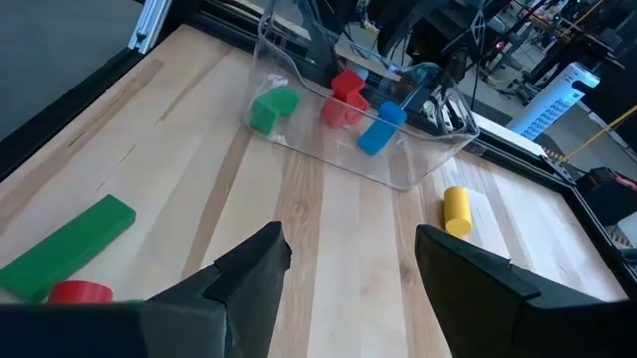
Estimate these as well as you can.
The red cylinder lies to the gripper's left.
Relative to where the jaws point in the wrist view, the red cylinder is 0.060 meters down.
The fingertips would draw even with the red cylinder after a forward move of 0.042 meters.
